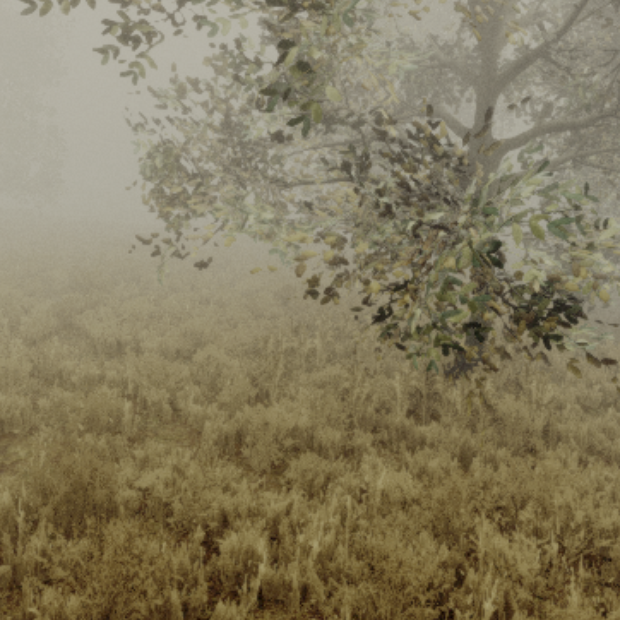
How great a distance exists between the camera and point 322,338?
9.59 metres

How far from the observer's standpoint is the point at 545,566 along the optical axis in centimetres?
490

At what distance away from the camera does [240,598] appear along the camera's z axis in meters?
4.30

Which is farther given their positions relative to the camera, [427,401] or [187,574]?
[427,401]

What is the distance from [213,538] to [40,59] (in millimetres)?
34532

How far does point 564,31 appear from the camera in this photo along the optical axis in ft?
25.2

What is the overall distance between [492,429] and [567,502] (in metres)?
2.02

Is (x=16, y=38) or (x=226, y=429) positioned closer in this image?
(x=226, y=429)

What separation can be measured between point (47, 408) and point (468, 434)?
5.08 m

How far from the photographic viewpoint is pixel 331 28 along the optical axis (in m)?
3.78

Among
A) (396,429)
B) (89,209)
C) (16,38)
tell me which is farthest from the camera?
(89,209)

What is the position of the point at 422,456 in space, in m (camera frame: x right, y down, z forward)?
(1.16, 1.46, 6.00)

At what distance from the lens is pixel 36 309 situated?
1123 centimetres

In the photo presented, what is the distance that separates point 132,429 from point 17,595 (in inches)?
102

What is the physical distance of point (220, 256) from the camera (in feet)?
70.4

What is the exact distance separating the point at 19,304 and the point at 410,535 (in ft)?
31.1

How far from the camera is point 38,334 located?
9549 millimetres

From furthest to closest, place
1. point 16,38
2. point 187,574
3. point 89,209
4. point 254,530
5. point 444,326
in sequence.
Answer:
point 89,209, point 16,38, point 444,326, point 254,530, point 187,574

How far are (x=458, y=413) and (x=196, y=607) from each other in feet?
13.9

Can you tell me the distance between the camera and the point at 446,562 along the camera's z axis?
4601 mm

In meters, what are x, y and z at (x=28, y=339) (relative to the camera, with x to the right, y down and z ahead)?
(-4.66, 0.43, 9.32)

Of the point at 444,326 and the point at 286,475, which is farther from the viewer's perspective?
the point at 286,475

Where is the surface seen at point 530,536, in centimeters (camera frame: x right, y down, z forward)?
(190, 190, 510)
